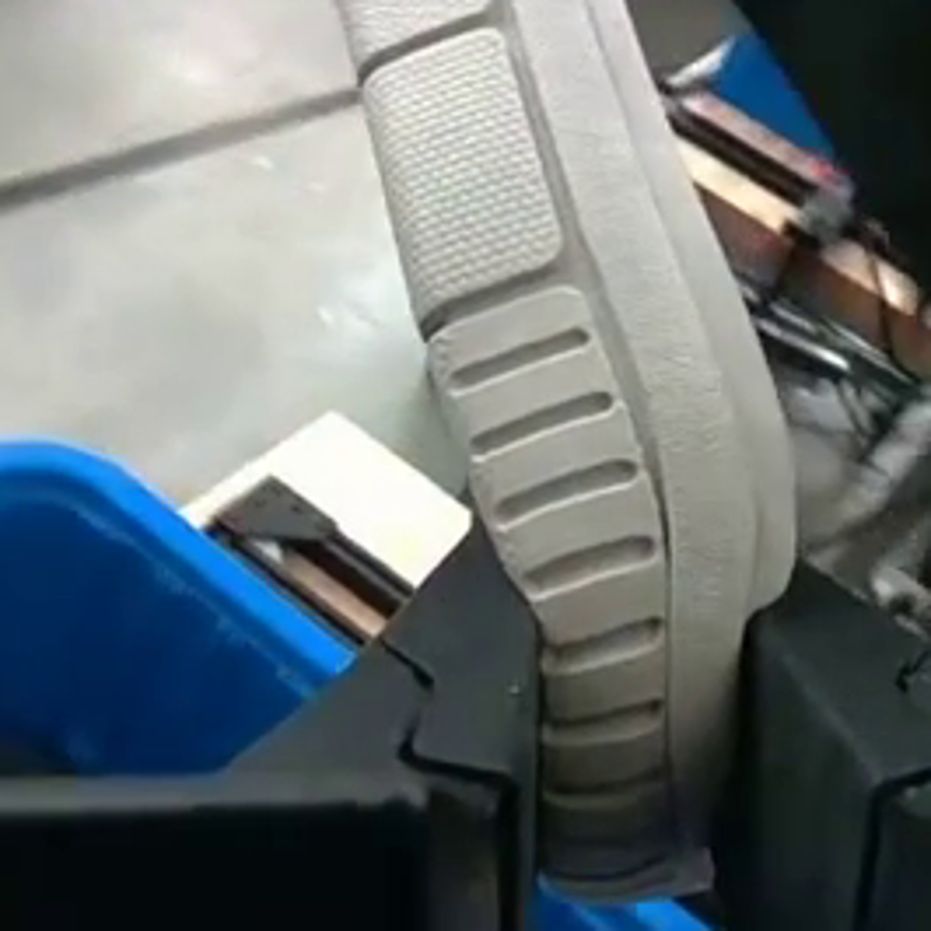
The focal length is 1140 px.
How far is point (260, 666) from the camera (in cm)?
44.2
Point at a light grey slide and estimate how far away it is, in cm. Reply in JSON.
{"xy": [600, 369], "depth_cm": 8.1}
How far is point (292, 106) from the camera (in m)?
3.23
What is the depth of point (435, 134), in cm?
8.2
